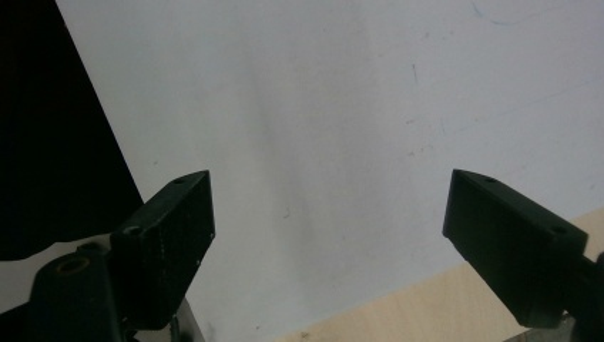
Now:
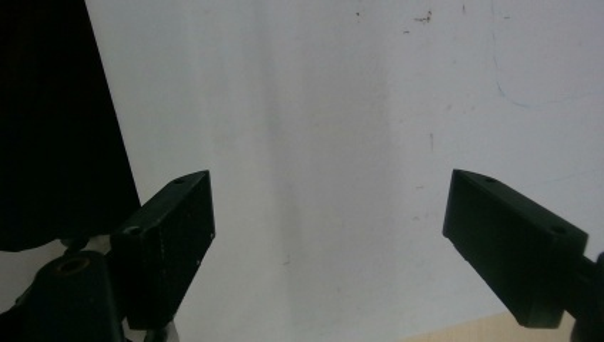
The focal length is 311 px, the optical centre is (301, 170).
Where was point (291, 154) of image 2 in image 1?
[274, 103]
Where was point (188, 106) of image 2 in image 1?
[163, 66]
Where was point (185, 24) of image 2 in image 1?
out of view
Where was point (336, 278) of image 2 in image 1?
[340, 226]
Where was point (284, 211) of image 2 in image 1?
[275, 163]
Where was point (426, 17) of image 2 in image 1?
out of view
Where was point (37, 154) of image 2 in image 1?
[27, 155]
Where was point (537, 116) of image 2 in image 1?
[519, 32]
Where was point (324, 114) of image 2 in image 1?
[300, 58]
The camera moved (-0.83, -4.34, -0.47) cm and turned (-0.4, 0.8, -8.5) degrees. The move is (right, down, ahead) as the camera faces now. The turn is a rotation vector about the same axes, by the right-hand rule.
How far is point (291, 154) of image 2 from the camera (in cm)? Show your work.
In image 1: (274, 103)
Lens distortion: small
With the camera's turn undone = (274, 103) rotated by (0.4, -0.8, 8.5) degrees = (280, 97)
Shift in y = 97 - 154 = -57 px
Pixels from centre = 97 - 170 = -73 px
Depth = (focal length × move down - pixels from centre × move ahead) / shift = (311 × (-4.34) - (-73) × (-0.47)) / (-57) = (-1349.74 - 34.31) / (-57) = -1384.05 / (-57) = 24.3 cm
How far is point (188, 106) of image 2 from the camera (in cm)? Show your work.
In image 1: (163, 66)
Lens distortion: small
With the camera's turn undone = (163, 66) rotated by (0.4, -0.8, 8.5) degrees = (175, 43)
Shift in y = 43 - 106 = -63 px
Pixels from centre = 43 - 170 = -127 px
Depth = (focal length × move down - pixels from centre × move ahead) / shift = (311 × (-4.34) - (-127) × (-0.47)) / (-63) = (-1349.74 - 59.69) / (-63) = -1409.43 / (-63) = 22.4 cm
